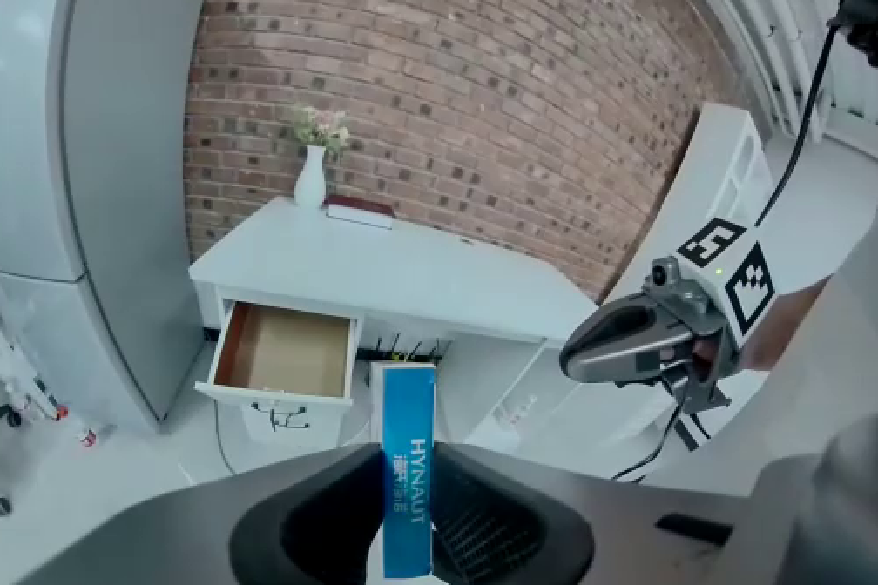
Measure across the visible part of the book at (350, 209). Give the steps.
True span ≈ 23.3 cm
Edge pixels: (325, 204), (392, 217)
Apparent span = √((392 − 325)² + (217 − 204)²) = 68 px
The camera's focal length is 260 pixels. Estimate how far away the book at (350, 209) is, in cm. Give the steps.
Depth = focal length × true span ÷ apparent span = 260 × 23.3 ÷ 68 = 89.1 cm
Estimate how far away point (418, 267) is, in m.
0.744
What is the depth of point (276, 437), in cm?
91.1
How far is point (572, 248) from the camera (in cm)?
129.6
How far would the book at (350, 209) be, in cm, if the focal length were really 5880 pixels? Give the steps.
Depth = focal length × true span ÷ apparent span = 5880 × 23.3 ÷ 68 = 2014.8 cm
